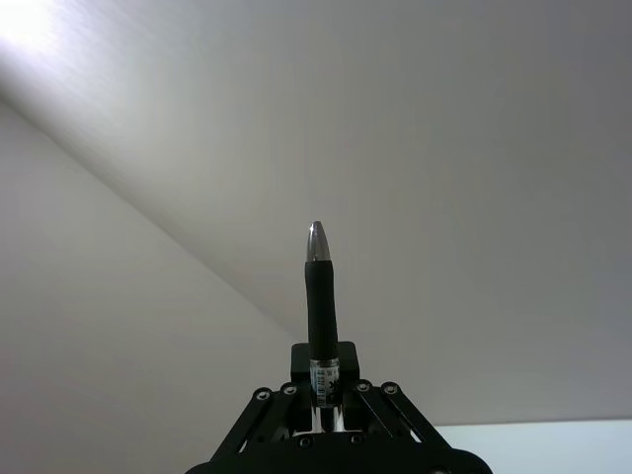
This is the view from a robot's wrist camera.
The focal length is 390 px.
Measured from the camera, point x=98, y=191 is 1.047 metres away.
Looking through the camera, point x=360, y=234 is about 0.434 metres away.
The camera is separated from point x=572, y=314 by 0.334 metres.
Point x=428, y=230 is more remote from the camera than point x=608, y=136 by 0.146 metres.
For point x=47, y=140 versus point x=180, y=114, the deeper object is point x=47, y=140.
